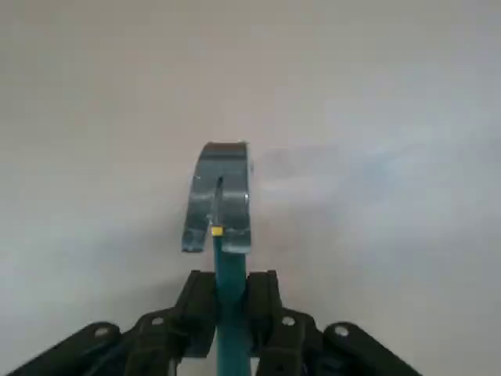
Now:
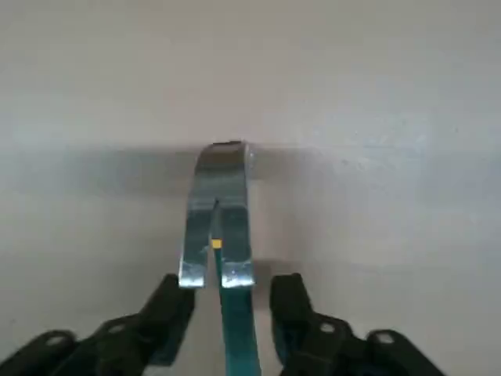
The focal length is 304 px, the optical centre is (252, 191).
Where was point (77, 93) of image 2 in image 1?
[11, 216]
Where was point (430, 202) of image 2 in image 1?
[293, 229]
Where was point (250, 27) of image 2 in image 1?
[121, 136]
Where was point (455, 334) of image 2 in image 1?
hidden
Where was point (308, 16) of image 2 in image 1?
[160, 117]
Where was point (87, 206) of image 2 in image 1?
[32, 301]
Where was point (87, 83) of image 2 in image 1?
[17, 207]
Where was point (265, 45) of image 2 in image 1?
[135, 146]
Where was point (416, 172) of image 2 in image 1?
[274, 208]
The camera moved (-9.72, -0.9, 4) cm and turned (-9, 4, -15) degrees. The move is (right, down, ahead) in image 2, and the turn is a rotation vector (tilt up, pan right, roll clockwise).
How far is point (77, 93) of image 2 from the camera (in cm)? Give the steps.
Same point in image 1: (11, 216)
Lens distortion: small
With the camera's turn undone = (11, 216) rotated by (9, -4, 15) degrees = (-22, 98)
Parallax in x = -22 - 77 = -99 px
Pixels from centre = -22 - 252 = -274 px
Depth = (focal length · move right - pixels from centre · move ahead) / parallax = (304 · (-9.72) - (-274) · 4) / (-99) = (-2954.88 - (-1096)) / (-99) = -1858.88 / (-99) = 18.8 cm
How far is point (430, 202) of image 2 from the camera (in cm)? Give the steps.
Same point in image 1: (293, 229)
Lens distortion: small
With the camera's turn undone = (293, 229) rotated by (9, -4, 15) degrees = (267, 188)
Parallax in x = 267 - 430 = -163 px
Pixels from centre = 267 - 252 = 15 px
Depth = (focal length · move right - pixels from centre · move ahead) / parallax = (304 · (-9.72) - 15 · 4) / (-163) = (-2954.88 - 60) / (-163) = -3014.88 / (-163) = 18.5 cm
